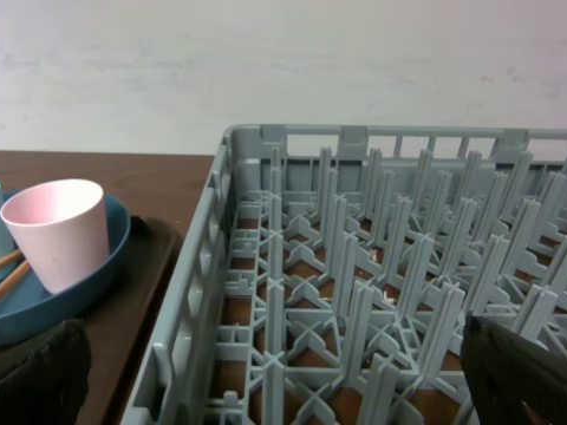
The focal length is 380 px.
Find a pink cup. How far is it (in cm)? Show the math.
Location: (66, 253)
Opposite edges: (23, 252), (103, 205)
Size in the image = √((103 - 23)² + (252 - 205)²) = 93 px
Actual size ≈ 6.9 cm
Distance = focal length · actual size / size in the image = 380 · 6.9 / 93 = 28.2 cm
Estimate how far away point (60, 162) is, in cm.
58.8
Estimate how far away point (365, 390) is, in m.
0.239
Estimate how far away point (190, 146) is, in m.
0.608
